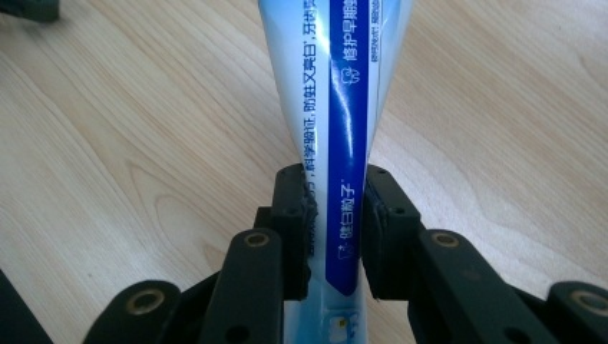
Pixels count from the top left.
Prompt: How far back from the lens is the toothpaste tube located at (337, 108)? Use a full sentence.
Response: The camera sees the toothpaste tube located at (337, 108) at a depth of 79 mm.

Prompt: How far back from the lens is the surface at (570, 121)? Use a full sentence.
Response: The camera sees the surface at (570, 121) at a depth of 177 mm.

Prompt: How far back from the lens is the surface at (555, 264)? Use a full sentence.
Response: The camera sees the surface at (555, 264) at a depth of 165 mm.

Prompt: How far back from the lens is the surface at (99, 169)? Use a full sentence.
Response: The camera sees the surface at (99, 169) at a depth of 198 mm.

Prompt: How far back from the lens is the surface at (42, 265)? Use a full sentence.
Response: The camera sees the surface at (42, 265) at a depth of 190 mm.

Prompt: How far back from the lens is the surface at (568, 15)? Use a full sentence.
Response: The camera sees the surface at (568, 15) at a depth of 189 mm.

